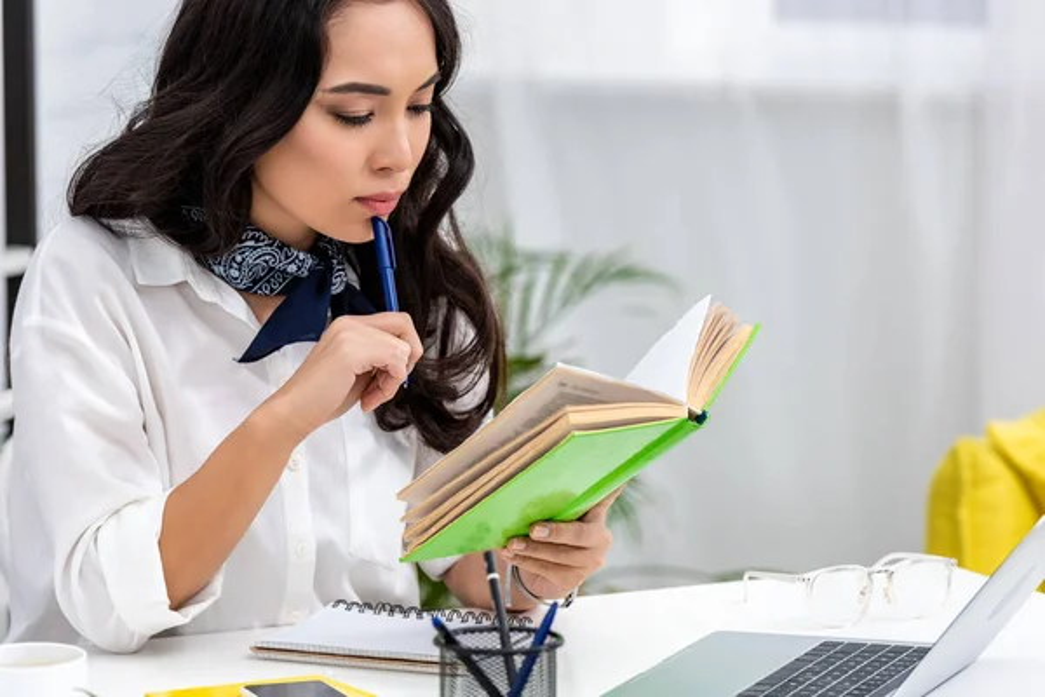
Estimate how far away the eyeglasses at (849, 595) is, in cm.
212.1
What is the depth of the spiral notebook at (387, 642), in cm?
195.9
